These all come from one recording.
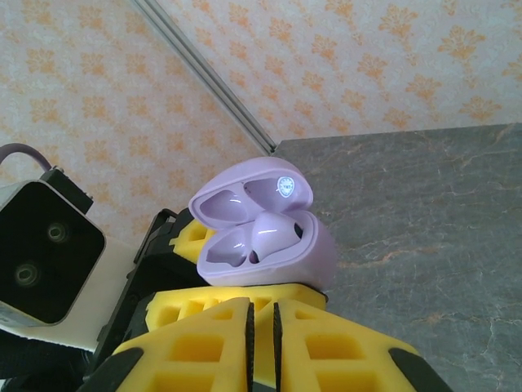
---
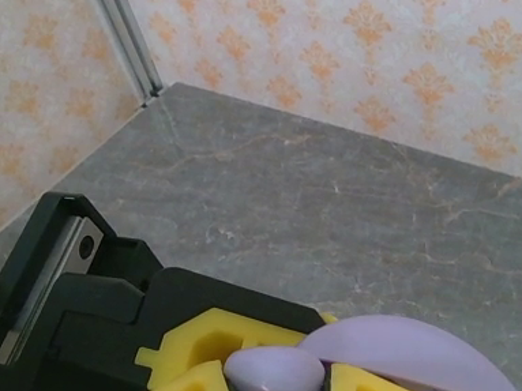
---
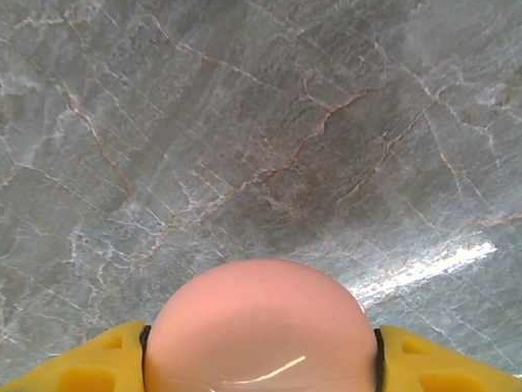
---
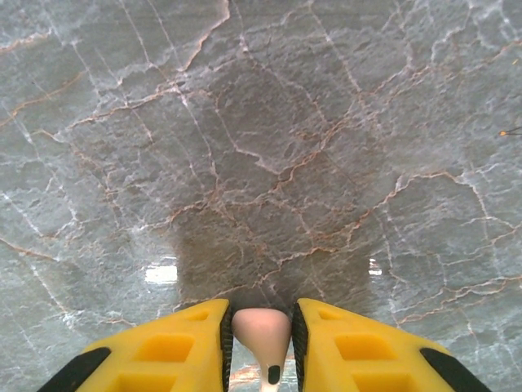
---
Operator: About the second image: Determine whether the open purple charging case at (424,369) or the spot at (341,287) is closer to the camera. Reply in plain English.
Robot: The closer one is the open purple charging case at (424,369).
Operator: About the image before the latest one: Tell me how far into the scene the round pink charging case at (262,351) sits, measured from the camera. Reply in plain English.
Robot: I'd say 7.0cm.
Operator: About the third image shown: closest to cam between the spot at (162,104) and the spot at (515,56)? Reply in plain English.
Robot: The spot at (515,56) is closer to the camera.
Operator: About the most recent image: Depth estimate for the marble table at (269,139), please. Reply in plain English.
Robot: About 7.8cm.
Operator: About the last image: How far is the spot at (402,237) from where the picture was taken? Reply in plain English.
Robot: 8.4cm or so.
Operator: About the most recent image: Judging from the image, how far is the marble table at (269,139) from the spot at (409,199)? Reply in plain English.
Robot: Around 3.9cm.
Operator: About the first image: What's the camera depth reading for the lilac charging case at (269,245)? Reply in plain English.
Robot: That's 10.0cm.
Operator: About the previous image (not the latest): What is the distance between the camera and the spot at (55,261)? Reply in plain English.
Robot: Depth: 15.0cm.
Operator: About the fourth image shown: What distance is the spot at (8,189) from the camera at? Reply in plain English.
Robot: I'd say 8.5cm.
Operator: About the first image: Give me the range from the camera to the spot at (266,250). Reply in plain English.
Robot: It's about 10.0cm away.
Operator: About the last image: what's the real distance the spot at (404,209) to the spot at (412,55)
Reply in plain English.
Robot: About 3.7cm apart.
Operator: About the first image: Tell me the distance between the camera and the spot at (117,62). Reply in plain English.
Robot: Roughly 71.5cm.
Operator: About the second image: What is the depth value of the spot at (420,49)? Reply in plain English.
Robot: 55.5cm from the camera.
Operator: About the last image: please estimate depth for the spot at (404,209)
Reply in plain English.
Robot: Depth: 8.1cm.
